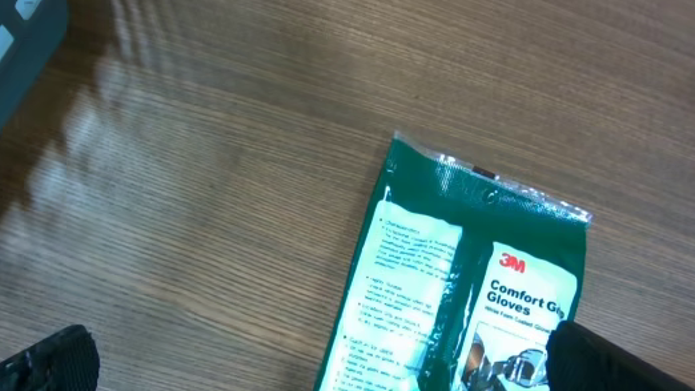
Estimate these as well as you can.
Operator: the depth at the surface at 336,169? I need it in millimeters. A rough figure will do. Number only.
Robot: 262
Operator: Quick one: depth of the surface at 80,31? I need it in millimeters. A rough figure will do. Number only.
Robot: 252
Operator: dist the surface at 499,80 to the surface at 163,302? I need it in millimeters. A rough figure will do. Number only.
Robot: 254
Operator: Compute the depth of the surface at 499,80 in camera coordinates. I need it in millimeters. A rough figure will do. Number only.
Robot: 298
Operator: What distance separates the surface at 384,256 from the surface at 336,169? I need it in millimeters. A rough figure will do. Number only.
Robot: 60
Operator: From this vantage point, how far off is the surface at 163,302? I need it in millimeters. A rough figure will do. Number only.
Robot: 228
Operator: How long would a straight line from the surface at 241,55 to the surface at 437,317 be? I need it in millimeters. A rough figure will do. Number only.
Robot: 195
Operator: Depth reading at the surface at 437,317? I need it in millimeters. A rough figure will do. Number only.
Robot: 237
